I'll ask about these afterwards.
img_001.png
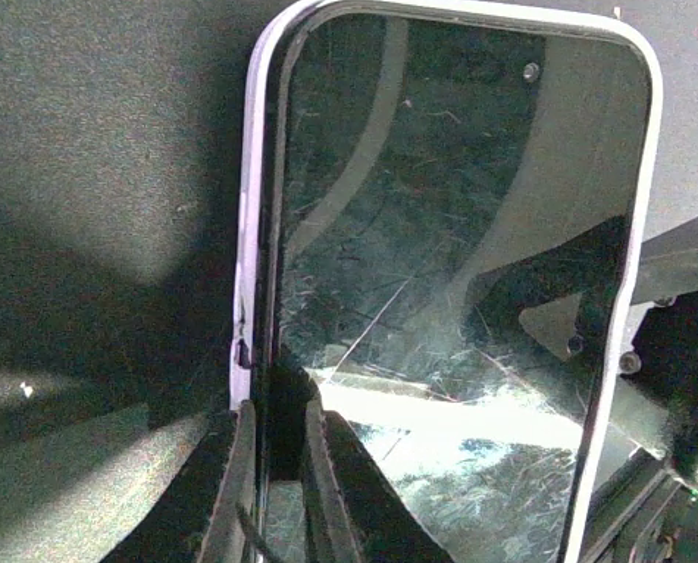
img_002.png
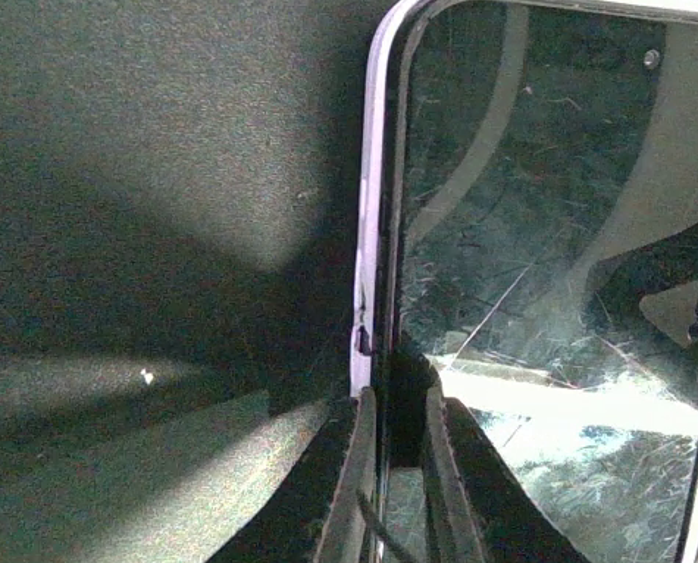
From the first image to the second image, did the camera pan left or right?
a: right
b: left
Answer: b
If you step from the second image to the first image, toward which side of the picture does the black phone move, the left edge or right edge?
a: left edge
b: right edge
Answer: a
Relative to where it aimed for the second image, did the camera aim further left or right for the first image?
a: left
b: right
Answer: b
